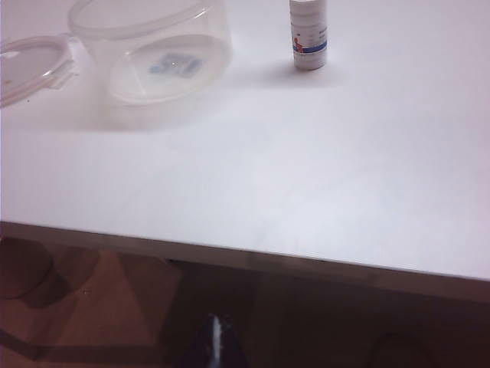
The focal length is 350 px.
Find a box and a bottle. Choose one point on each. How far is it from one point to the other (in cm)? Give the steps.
Box: pixel (157, 49), depth ~ 30.9 cm
Bottle: pixel (308, 34), depth ~ 31.3 cm
Offset in the image plane ~ 13.5 cm
Depth offset = 31.3 - 30.9 = 0.4 cm
Total distance = sqrt(offset in the image plane**2 + depth offset**2) = sqrt(13.5**2 + 0.4**2) = 13.5 cm
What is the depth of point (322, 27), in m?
0.31
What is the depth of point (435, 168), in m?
0.23
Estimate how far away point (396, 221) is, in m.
0.21
